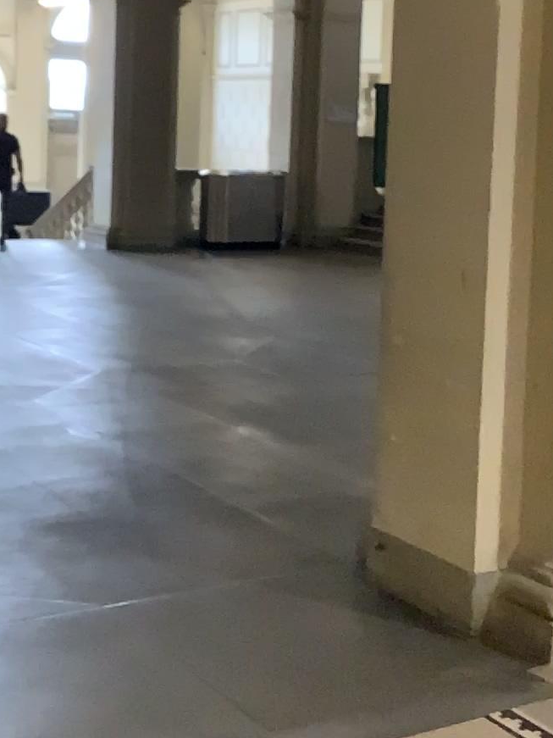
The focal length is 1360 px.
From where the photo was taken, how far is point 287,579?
4.92 m

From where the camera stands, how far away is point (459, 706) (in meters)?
3.92

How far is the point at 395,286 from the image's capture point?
4.73 meters

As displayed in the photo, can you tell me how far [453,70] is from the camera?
4.39 m

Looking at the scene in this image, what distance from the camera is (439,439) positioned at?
4646mm

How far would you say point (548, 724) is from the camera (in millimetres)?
3800
